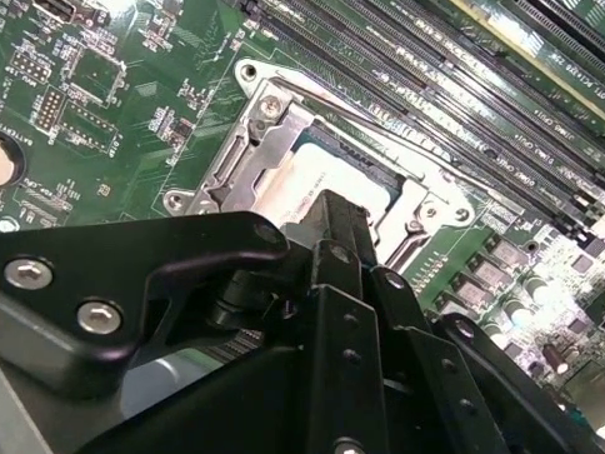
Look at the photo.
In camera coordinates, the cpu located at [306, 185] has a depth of 0.181 meters.
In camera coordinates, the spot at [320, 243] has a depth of 0.122 meters.
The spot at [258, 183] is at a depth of 0.182 meters.
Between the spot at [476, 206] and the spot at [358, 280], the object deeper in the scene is the spot at [476, 206].
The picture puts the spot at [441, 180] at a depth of 0.184 meters.
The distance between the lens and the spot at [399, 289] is 0.125 meters.
